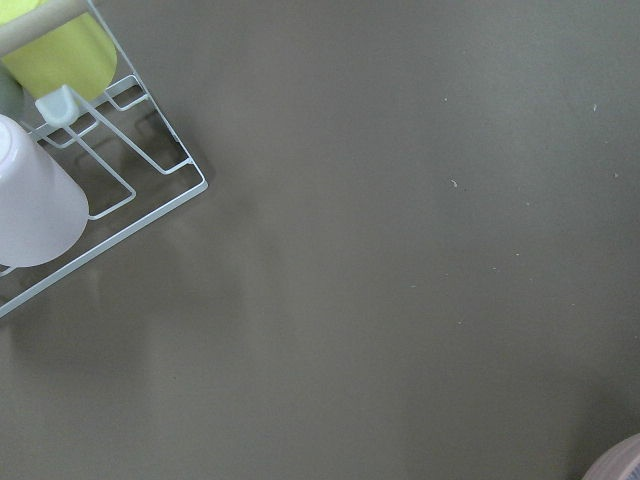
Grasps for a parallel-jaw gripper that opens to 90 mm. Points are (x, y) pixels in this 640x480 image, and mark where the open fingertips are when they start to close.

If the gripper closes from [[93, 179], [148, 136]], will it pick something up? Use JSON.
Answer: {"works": false, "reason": "misses"}

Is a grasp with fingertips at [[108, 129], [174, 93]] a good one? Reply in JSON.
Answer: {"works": false, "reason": "finger_hits_object"}

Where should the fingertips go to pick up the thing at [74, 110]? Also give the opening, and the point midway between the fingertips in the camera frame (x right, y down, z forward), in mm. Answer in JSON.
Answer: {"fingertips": [[50, 142], [105, 101]], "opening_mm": 42, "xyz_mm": [-153, -76, 293]}

